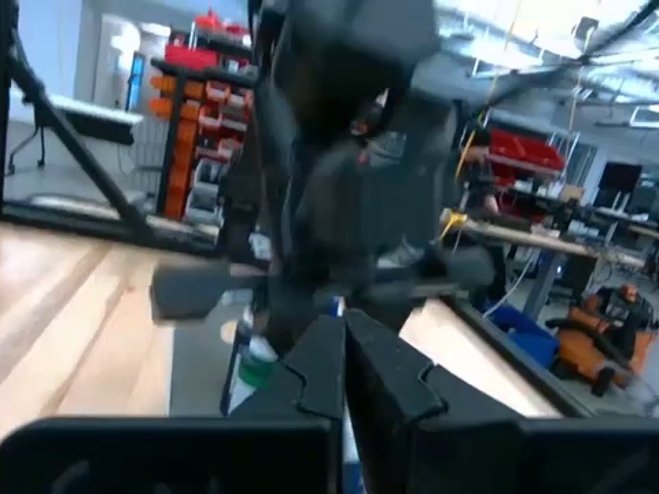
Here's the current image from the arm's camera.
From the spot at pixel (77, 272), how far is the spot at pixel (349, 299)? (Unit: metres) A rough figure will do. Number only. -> 0.44
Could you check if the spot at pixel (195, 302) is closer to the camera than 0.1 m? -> No.
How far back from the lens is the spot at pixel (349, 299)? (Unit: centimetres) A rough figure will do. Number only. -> 22
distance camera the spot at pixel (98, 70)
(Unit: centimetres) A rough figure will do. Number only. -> 405
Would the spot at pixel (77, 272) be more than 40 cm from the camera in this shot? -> Yes.
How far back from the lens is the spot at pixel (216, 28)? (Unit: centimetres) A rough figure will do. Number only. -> 334
